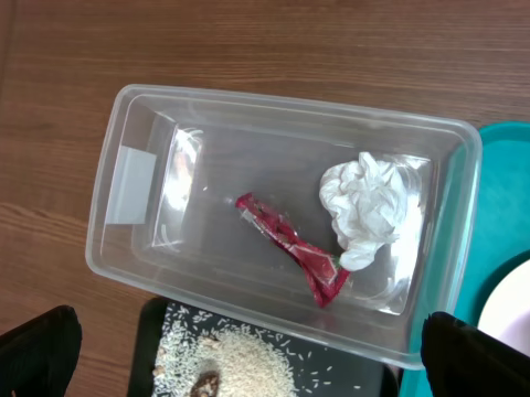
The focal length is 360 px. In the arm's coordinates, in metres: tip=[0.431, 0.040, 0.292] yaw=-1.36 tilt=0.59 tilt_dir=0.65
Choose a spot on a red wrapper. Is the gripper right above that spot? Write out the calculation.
Red wrapper: at (326, 276)
Going straight down, the gripper lands at: (326, 253)
Error right in the image ~ -0.001 m
Error up in the image ~ -0.022 m
Image right, in the arm's axes = (cos(yaw), sin(yaw)) = (cos(-1.36), sin(-1.36)) = (0.209, -0.978)
Image up, in the arm's axes = (-sin(yaw), cos(yaw)) = (0.978, 0.209)
Move = error right * image right + error up * image up = -0.001 * (0.209, -0.978) + (-0.022) * (0.978, 0.209) = (-0.022, -0.004) m
Goal = tip + move = (0.431, 0.040) + (-0.022, -0.004) = (0.409, 0.036) m
Length of the move = sqrt((-0.022)**2 + (-0.004)**2) = 0.022 m
Lined up (within 0.02 m)? 0.022 >= 0.02, so no
